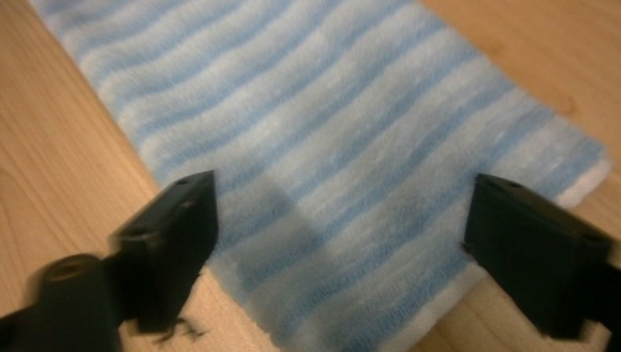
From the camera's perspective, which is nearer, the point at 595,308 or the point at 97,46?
the point at 595,308

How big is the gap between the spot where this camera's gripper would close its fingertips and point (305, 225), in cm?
1.8

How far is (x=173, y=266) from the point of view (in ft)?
0.227

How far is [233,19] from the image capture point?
0.149m

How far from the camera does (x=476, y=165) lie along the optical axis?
0.116m

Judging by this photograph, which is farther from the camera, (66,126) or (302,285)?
(66,126)

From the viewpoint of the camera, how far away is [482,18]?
0.160 m

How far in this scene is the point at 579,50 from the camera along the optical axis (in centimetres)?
15.1

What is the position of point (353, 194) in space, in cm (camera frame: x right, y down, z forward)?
(1.7, 0.7, 12.2)

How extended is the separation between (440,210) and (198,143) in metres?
0.097

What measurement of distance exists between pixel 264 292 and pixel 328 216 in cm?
3.6

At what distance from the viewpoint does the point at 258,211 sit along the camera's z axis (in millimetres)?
122

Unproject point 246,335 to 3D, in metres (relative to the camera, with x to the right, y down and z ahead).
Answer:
(-0.025, 0.064, 0.128)

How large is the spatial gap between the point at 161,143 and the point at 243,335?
3.31 inches

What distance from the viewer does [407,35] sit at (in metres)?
0.131

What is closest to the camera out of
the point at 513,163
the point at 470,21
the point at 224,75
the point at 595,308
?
the point at 595,308

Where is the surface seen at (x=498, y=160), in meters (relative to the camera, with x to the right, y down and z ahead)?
(0.066, -0.005, 0.110)

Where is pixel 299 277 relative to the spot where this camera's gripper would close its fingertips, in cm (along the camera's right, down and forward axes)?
(-1.3, 3.0, 0.3)

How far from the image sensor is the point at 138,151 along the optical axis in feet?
0.426

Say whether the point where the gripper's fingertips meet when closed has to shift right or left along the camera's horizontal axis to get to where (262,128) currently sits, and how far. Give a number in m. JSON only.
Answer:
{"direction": "left", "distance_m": 0.028}

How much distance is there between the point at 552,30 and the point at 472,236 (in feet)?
0.438

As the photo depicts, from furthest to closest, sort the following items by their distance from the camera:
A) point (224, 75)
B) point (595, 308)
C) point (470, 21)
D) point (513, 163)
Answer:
point (470, 21) > point (224, 75) > point (513, 163) > point (595, 308)

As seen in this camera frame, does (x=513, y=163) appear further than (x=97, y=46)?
No

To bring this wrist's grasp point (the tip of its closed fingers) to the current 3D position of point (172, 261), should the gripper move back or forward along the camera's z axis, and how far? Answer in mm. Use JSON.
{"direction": "back", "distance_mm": 44}

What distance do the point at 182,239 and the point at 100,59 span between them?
11.9 cm

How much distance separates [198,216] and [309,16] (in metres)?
0.106

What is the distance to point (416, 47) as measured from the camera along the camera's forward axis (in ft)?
0.423
